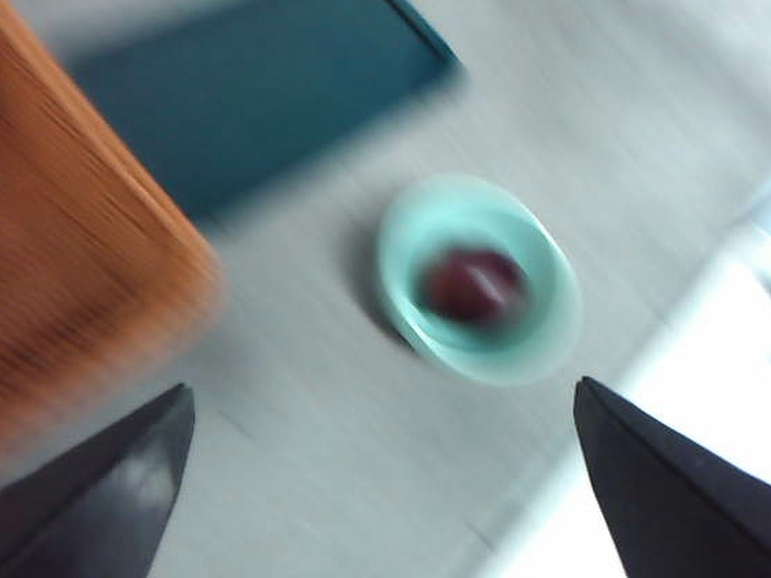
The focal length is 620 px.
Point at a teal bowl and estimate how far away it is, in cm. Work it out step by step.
Location: (448, 211)
Edge pixels: (394, 202), (556, 364)
Size in pixels = sqrt((556 - 394)^2 + (364 - 202)^2) = 229 px
True size: about 15.9 cm
Distance = focal length * true size / size in pixels = 620 * 15.9 / 229 = 43.0 cm
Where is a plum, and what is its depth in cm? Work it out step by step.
Location: (476, 287)
Edge pixels: (422, 286), (526, 286)
Size in pixels = 526 - 422 = 104 px
True size: about 6.6 cm
Distance = focal length * true size / size in pixels = 620 * 6.6 / 104 = 39.3 cm
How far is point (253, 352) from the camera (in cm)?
37.0
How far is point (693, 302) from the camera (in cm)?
49.0
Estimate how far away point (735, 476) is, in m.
0.08
